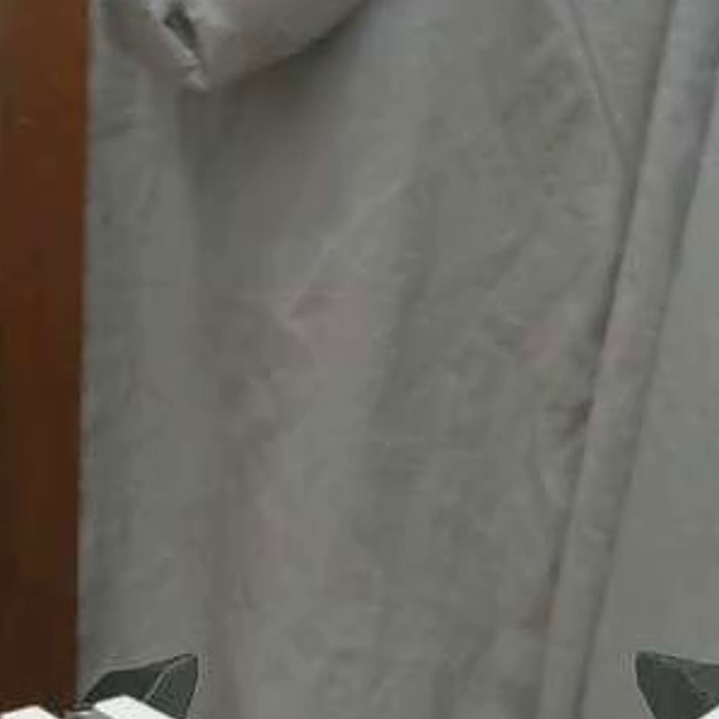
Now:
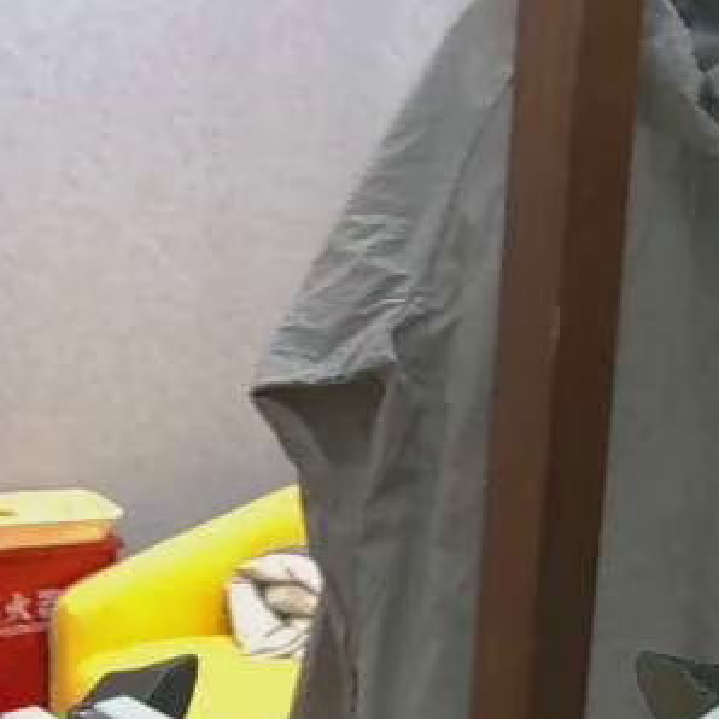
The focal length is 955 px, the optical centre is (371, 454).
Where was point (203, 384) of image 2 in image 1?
out of view
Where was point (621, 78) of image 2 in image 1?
out of view
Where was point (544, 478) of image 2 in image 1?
[3, 475]
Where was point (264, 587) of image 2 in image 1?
out of view
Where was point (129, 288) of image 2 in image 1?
out of view
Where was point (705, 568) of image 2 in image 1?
[218, 562]
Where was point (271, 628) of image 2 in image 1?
out of view
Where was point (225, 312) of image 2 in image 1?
out of view
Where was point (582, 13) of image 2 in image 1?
out of view
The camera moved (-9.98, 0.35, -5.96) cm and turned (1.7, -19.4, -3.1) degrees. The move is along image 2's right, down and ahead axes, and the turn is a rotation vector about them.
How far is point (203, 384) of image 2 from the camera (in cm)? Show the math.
In image 1: out of view, so can't triangulate
Depth ≈ 204.1 cm
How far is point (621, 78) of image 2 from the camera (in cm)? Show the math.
In image 1: out of view, so can't triangulate
Depth ≈ 46.0 cm
